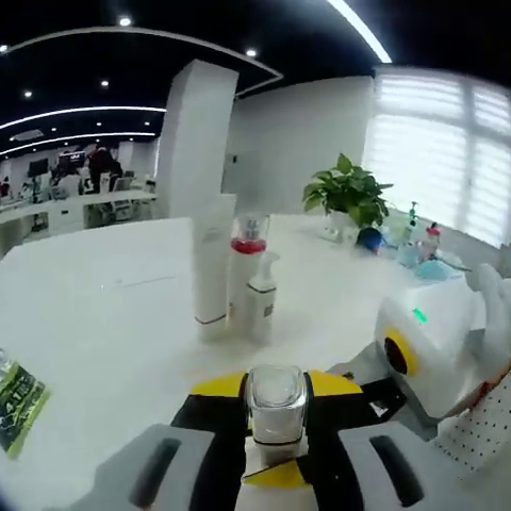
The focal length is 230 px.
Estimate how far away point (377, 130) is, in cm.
182.5
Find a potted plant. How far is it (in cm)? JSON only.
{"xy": [348, 191], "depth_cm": 84.6}
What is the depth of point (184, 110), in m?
1.930
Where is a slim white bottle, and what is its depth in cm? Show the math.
Position in the image: (260, 293)
Opposite edges: (246, 295), (274, 299)
Span in pixels = √((274 − 246)² + (299 − 295)²) = 28 px
Real span ≈ 3.4 cm
Distance from the camera = focal length × real span / span in pixels = 230 × 3.4 / 28 = 27.9 cm
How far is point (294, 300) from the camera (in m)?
0.418
